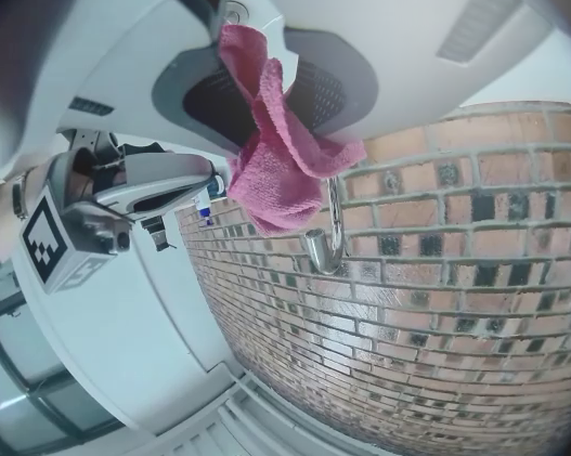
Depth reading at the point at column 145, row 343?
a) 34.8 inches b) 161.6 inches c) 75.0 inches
a
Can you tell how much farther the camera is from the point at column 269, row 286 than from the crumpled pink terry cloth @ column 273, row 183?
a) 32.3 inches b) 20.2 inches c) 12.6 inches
b
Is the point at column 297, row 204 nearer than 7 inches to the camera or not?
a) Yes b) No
a
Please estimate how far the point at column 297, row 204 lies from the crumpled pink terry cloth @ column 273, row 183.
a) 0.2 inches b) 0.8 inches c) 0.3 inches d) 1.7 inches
b
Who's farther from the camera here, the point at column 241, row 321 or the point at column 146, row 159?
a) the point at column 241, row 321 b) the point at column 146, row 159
a
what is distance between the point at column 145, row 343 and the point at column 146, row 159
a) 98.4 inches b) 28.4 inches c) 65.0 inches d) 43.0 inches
c
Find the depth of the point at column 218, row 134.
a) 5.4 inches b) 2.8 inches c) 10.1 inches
b
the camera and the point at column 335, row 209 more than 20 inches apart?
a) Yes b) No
b
